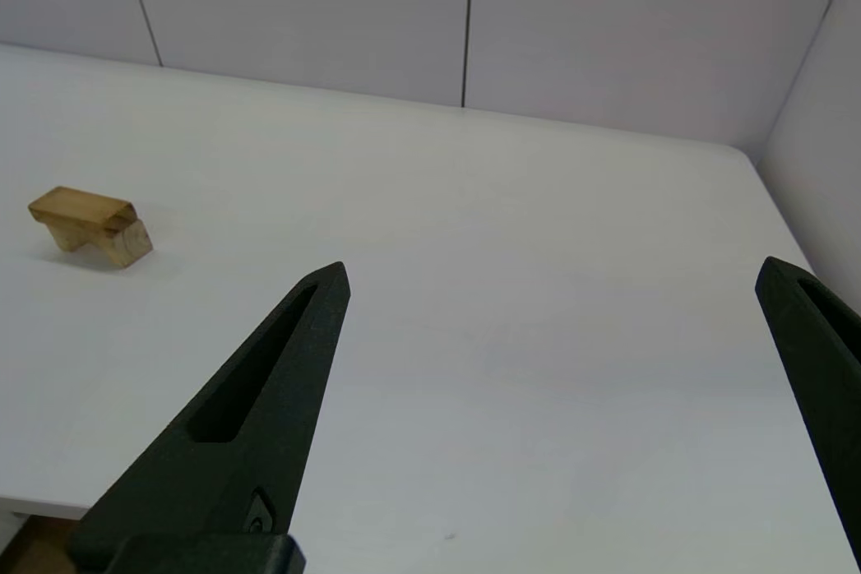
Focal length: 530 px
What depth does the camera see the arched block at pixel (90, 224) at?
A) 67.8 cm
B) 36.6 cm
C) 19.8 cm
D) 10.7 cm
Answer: B
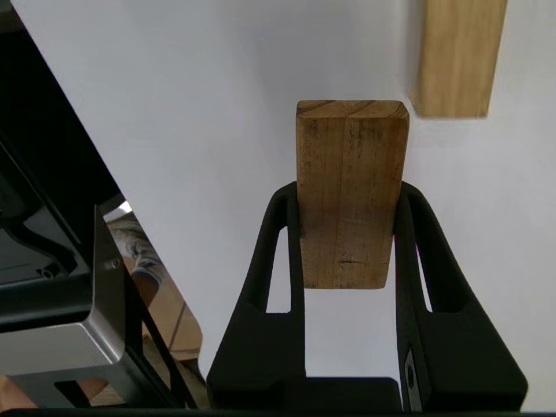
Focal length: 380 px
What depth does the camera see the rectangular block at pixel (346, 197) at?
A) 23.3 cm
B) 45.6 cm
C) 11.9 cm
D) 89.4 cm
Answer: C
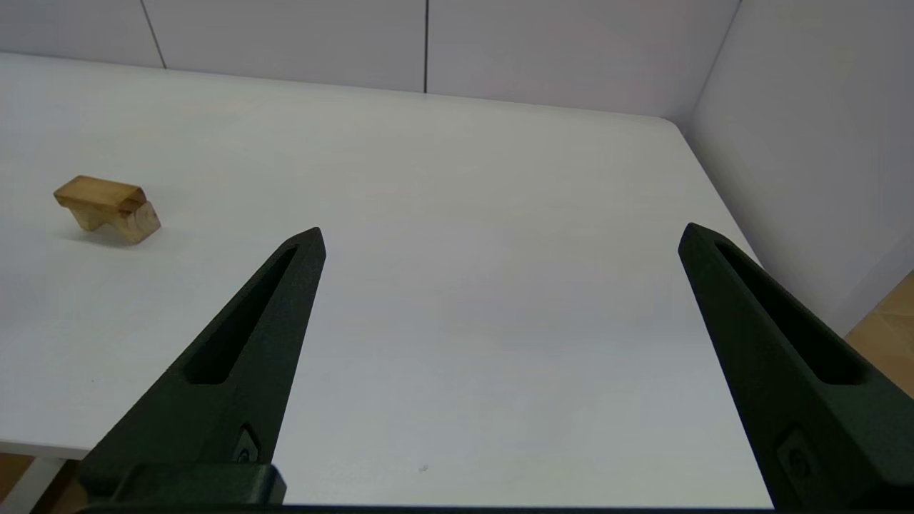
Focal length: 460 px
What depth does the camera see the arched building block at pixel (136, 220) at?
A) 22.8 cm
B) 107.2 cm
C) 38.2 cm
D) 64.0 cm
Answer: C
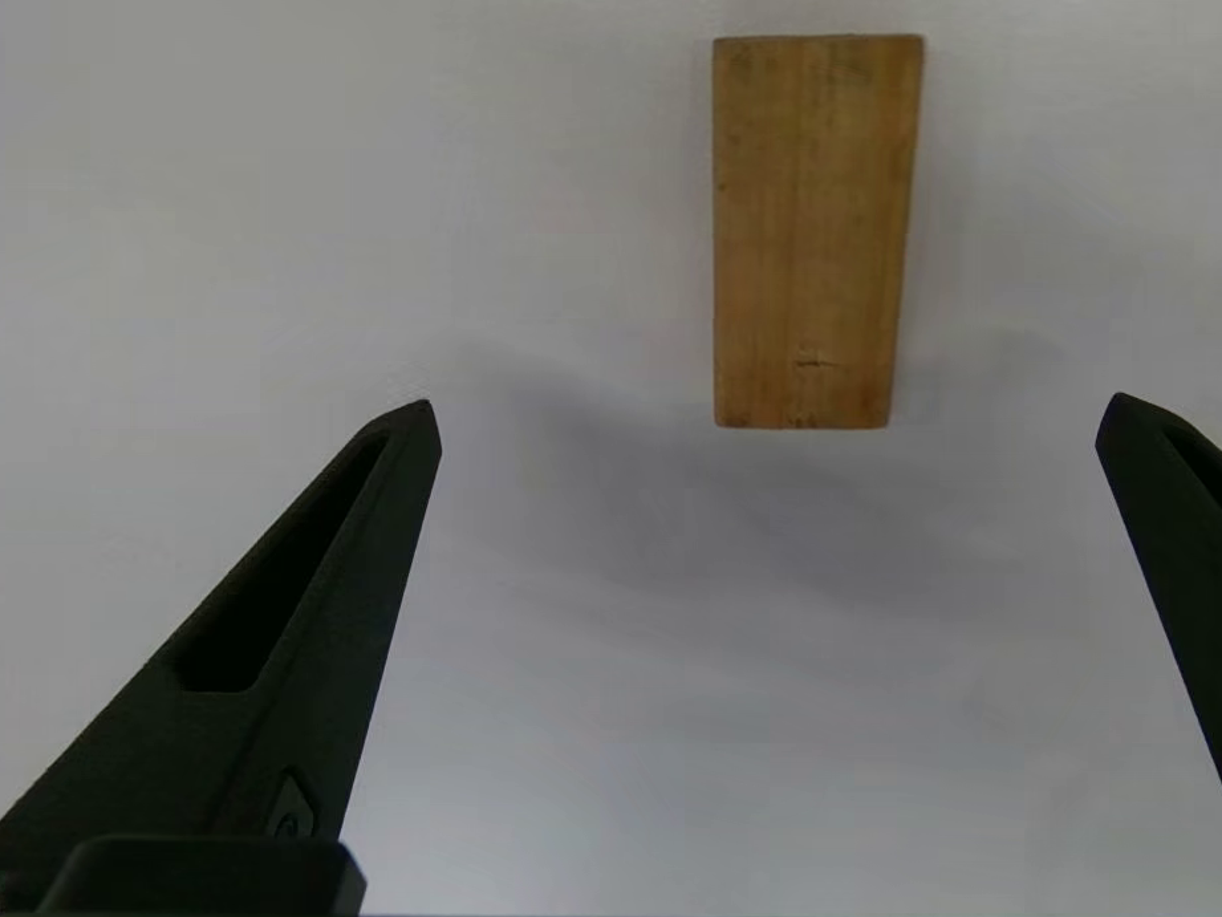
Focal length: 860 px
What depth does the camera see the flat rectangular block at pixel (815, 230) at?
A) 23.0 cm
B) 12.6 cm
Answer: B
